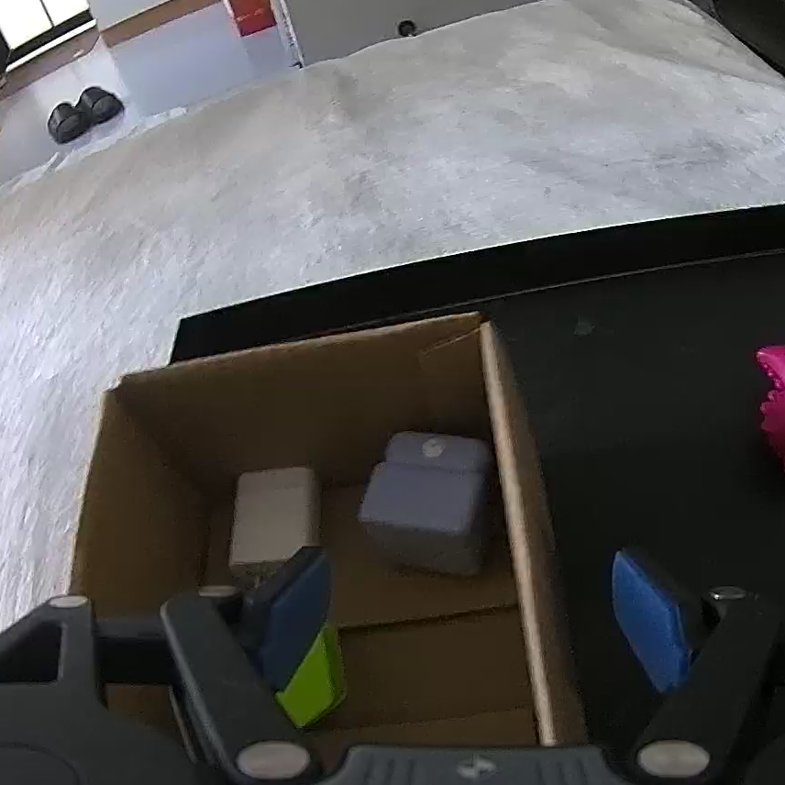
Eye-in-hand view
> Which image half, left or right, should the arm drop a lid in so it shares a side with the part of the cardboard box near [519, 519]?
right
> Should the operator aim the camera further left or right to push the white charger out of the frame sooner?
right
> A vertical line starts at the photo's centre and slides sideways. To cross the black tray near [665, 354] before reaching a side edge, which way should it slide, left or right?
right
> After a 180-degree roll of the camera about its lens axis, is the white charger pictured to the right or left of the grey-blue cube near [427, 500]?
right
